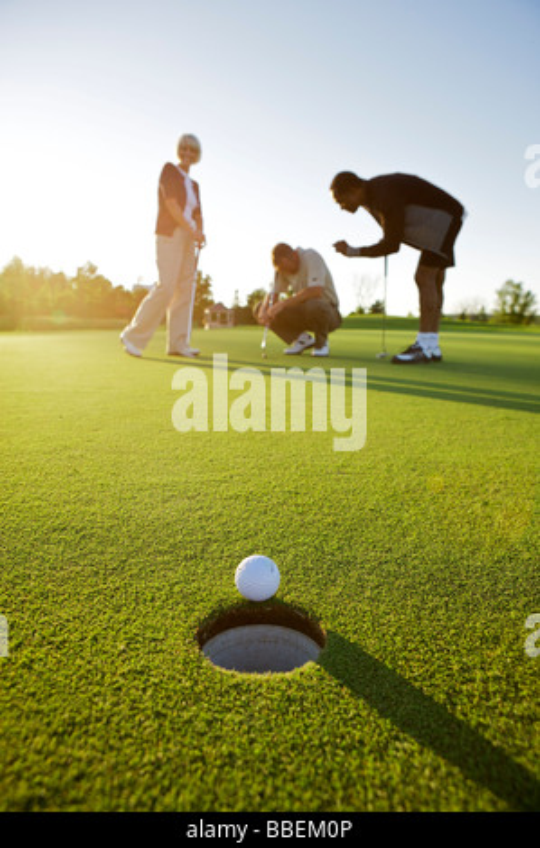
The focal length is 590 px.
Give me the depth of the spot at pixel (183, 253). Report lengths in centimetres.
approximately 446 cm
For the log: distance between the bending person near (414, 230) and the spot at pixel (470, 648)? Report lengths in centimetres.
approximately 343 cm
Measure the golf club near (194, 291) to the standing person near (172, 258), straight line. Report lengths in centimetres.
approximately 45 cm
